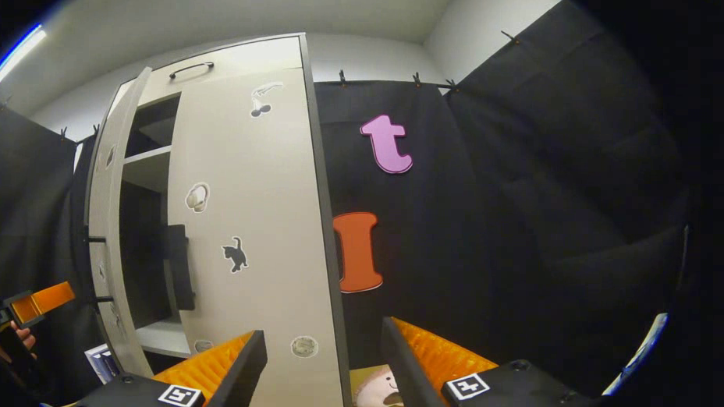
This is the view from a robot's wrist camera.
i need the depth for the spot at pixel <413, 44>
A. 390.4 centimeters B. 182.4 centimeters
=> B
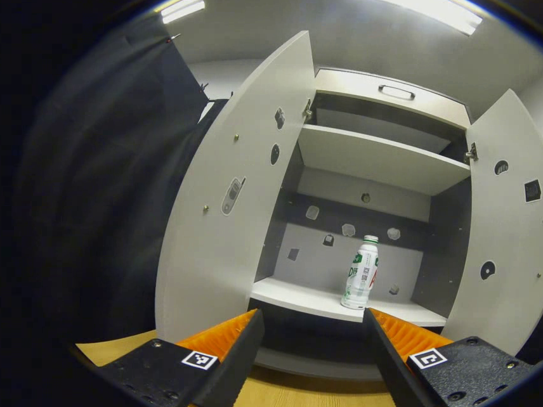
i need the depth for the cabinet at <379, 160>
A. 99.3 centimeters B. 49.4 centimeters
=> B
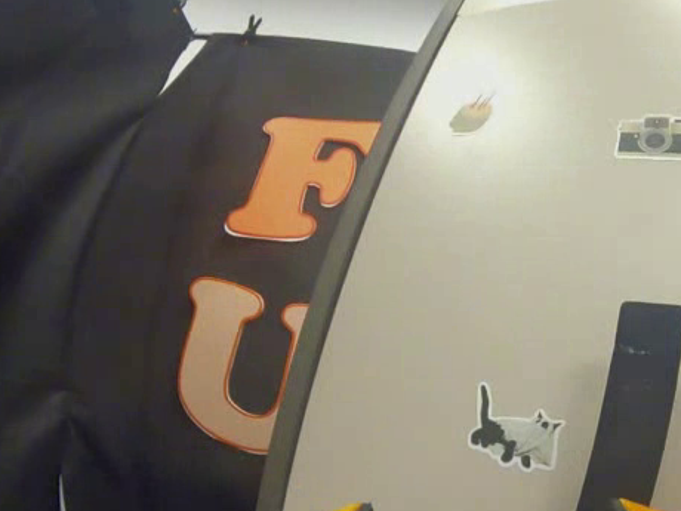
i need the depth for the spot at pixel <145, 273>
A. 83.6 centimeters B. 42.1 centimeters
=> A
